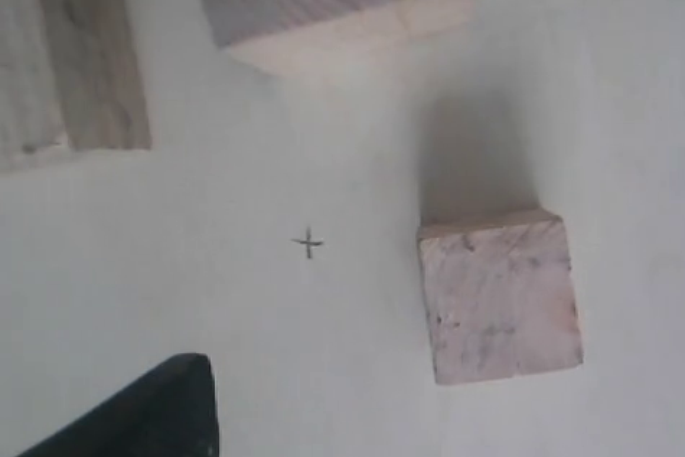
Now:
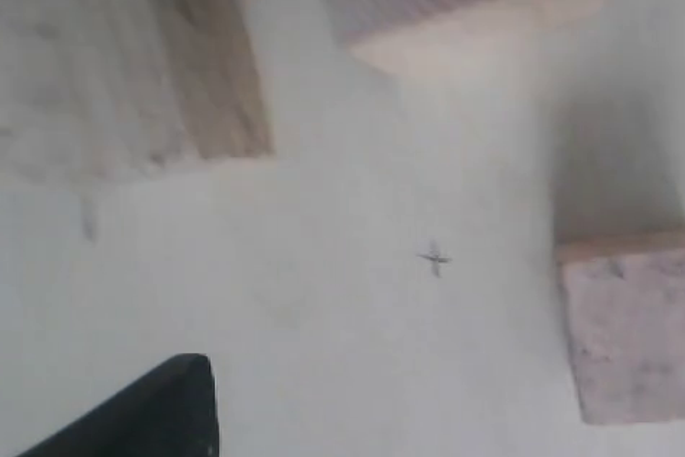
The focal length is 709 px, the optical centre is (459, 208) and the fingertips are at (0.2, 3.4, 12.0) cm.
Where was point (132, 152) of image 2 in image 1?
[7, 144]
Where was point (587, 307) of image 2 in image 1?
[441, 279]
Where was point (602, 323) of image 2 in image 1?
[454, 292]
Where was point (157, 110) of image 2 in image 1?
[35, 105]
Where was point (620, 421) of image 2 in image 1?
[469, 380]
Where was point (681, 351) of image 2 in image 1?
[522, 313]
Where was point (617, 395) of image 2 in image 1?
[466, 357]
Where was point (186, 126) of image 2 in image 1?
[64, 120]
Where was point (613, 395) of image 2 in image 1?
[463, 357]
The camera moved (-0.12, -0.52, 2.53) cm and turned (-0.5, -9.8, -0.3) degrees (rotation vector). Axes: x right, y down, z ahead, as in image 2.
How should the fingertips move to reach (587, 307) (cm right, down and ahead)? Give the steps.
Same point in image 1: (441, 279)
Lens distortion: small
Without the rotation = (441, 279) rotated by (0.5, 9.8, 0.3) degrees = (563, 274)
Parallax in y = 274 - 307 = -33 px
Pixels from centre = 274 - 208 = 66 px
Depth = (focal length · move down - pixels from centre · move ahead) / parallax = (709 · (-0.52) - 66 · 2.53) / (-33) = (-368.68 - 166.98) / (-33) = -535.66 / (-33) = 16.2 cm
Right of the camera = (x - centre x) · depth / focal length = (587 - 459) · 16.2 / 709 = 2.9 cm
Down from the camera = (y - centre y) · depth / focal length = (307 - 208) · 16.2 / 709 = 2.3 cm
Offset = (right, down, depth) - fingertips = (2.9, 2.3, 16.2) - (0.2, 3.4, 12.0) = (2.7, -1.1, 4.2) cm
Between the fingers? no
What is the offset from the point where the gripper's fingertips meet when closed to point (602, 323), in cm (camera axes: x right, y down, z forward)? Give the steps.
Same point in image 1: (454, 292)
Lens distortion: small
Without the rotation = (454, 292) rotated by (0.5, 9.8, 0.3) degrees = (576, 287)
Parallax in y = 287 - 323 = -36 px
Pixels from centre = 287 - 208 = 79 px
Depth = (focal length · move down - pixels from centre · move ahead) / parallax = (709 · (-0.52) - 79 · 2.53) / (-36) = (-368.68 - 199.87) / (-36) = -568.55 / (-36) = 15.8 cm
Right of the camera = (x - centre x) · depth / focal length = (602 - 459) · 15.8 / 709 = 3.2 cm
Down from the camera = (y - centre y) · depth / focal length = (323 - 208) · 15.8 / 709 = 2.6 cm
Offset = (right, down, depth) - fingertips = (3.2, 2.6, 15.8) - (0.2, 3.4, 12.0) = (3.0, -0.8, 3.8) cm
Between the fingers? no
